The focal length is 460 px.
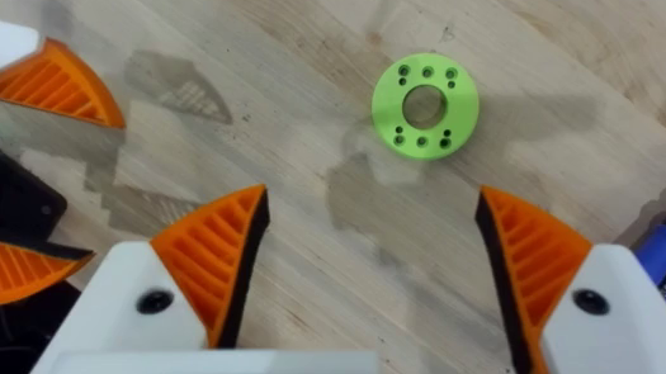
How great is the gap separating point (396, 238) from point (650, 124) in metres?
0.239

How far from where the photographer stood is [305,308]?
0.454m

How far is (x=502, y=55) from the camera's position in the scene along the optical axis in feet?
1.267

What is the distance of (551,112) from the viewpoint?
1.274 feet

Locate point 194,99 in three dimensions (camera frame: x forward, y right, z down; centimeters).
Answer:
(43.4, -12.7, -8.1)

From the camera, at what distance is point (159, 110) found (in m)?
0.441

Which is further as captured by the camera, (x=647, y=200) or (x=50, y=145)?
(x=50, y=145)

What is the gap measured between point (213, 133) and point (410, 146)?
0.183m

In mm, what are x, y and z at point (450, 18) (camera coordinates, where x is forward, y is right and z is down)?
(387, 101, -145)

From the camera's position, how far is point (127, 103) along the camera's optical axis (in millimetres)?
444

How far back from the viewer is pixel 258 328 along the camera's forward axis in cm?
46.5

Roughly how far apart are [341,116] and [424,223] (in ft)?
0.406

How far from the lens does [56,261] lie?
0.961 ft

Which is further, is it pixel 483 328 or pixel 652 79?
pixel 483 328

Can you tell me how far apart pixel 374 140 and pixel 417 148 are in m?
0.044

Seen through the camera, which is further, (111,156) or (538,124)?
(111,156)

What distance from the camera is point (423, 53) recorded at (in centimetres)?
37.8

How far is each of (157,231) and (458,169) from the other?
293mm

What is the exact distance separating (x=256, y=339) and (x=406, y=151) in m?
0.238

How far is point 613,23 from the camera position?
368mm

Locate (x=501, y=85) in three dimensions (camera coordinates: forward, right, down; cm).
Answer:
(39.1, 14.6, -8.8)
